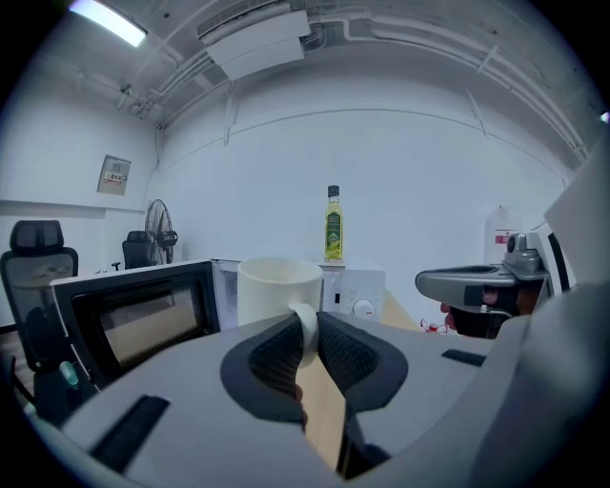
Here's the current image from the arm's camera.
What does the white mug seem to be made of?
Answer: Ceramic
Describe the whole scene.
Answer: A gripper holds a white mug by its handle in front of a white microwave with its door open. A bottle of yellow oil stands on top of the microwave. Behind are white walls, a ceiling with exposed pipes, and office chairs and a fan on the left.
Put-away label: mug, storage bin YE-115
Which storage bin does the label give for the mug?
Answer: YE-115
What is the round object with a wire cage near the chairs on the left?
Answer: An electric fan
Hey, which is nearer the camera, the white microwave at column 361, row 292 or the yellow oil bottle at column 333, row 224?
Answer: the white microwave
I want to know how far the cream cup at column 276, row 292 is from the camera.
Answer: 110 mm
